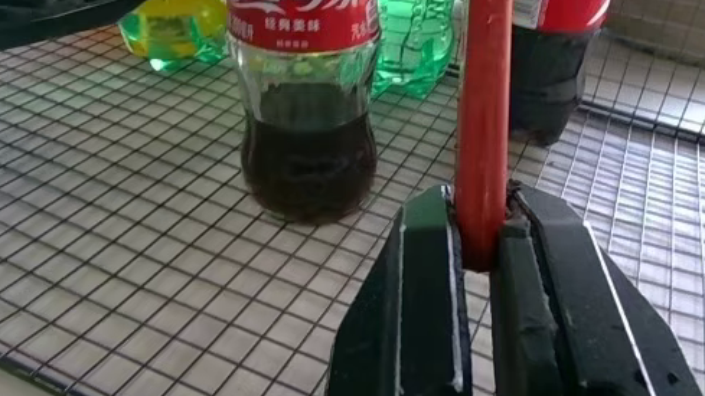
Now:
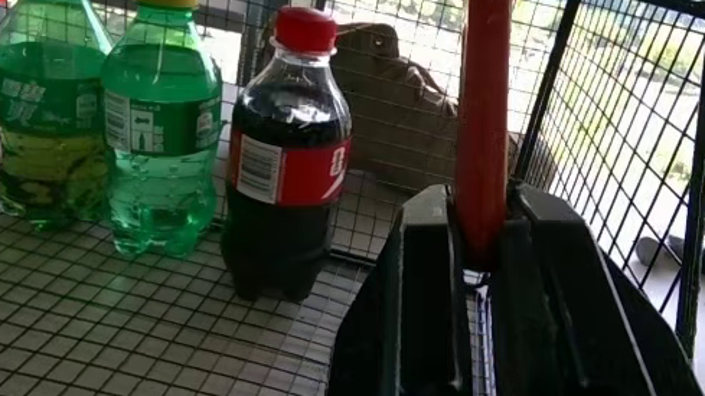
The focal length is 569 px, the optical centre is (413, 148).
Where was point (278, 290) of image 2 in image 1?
[525, 133]
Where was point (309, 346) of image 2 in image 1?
[563, 189]
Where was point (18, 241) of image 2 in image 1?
hidden
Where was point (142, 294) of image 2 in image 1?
[389, 129]
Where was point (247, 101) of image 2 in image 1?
out of view
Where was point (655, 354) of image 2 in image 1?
on the gripper
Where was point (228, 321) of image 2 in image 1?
hidden
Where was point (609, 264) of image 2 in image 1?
on the gripper
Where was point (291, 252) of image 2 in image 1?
[547, 88]
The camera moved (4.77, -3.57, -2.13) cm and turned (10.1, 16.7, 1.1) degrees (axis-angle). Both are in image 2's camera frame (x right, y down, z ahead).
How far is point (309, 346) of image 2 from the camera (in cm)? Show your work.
Match in image 1: (563, 189)
Lens distortion: small
Corrected for the turn = (563, 189) rotated by (-10.1, -16.7, -1.1) degrees = (397, 288)
Shift in x = 397 - 309 = 88 px
Pixels from centre = 397 - 413 = -16 px
Depth = (focal length * move right - pixels from centre * move ahead) / shift = (569 * 4.77 - (-16) * (-2.13)) / 88 = (2714.13 - 34.08) / 88 = 2680.05 / 88 = 30.5 cm
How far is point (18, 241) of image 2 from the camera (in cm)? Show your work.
Match in image 1: hidden, so can't triangulate
Depth by eye: about 31.9 cm
